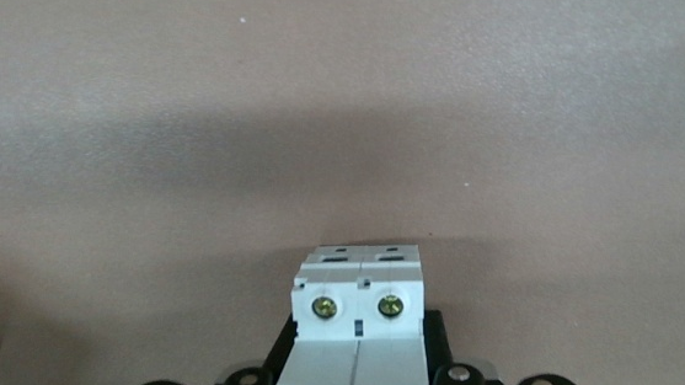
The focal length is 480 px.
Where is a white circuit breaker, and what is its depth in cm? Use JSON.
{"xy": [353, 383], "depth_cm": 11.3}
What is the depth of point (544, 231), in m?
0.167
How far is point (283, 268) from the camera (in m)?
0.171
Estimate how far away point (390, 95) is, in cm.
16.3
